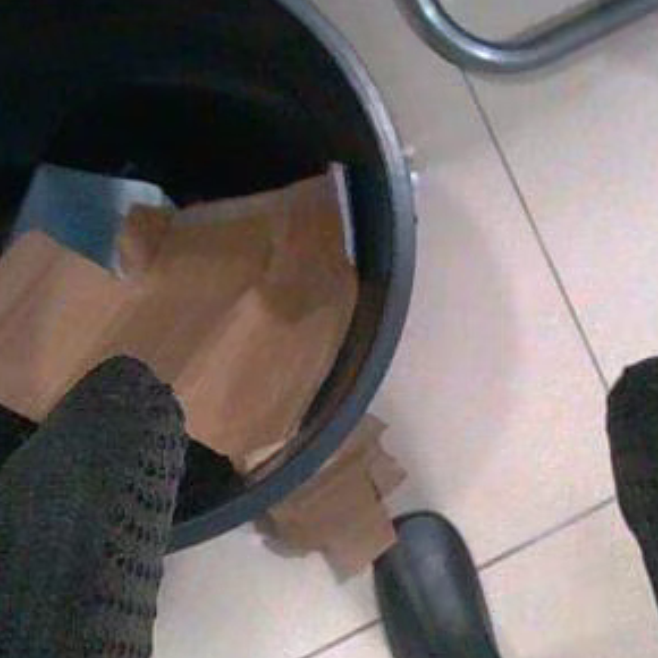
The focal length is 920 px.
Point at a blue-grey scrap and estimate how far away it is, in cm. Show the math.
Pixel: (76, 218)
Edge pixels: (80, 255), (104, 175)
Span in the image = √((104 − 80)² + (255 − 175)²) = 84 px
True span ≈ 5.2 cm
Depth = focal length × true span / span in the image = 920 × 5.2 / 84 = 57.0 cm
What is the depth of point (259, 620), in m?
0.60
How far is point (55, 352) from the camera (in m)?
0.50
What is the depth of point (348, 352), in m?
0.40
